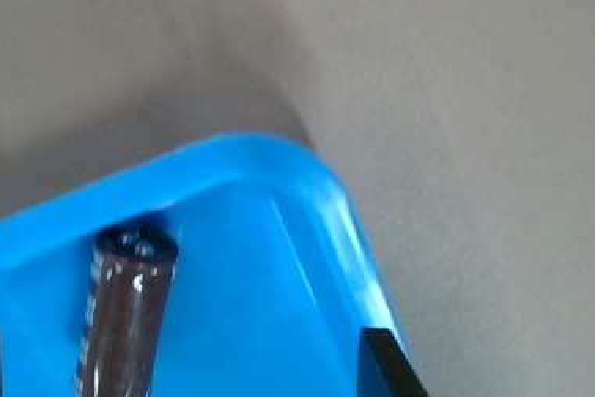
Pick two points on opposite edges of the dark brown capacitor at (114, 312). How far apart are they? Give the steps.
Actual size ≈ 2.7 cm
Edge pixels: (85, 308), (162, 320)
Size in the image = √((162 - 85)² + (320 - 308)²) = 78 px
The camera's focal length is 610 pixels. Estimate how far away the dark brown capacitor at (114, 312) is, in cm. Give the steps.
Depth = focal length · actual size / size in the image = 610 · 2.7 / 78 = 21.1 cm
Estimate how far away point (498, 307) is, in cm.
23.5
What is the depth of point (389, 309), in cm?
20.1
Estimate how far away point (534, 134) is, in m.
0.217
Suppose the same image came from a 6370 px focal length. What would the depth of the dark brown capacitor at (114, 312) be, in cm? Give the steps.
Depth = focal length · actual size / size in the image = 6370 · 2.7 / 78 = 220.5 cm
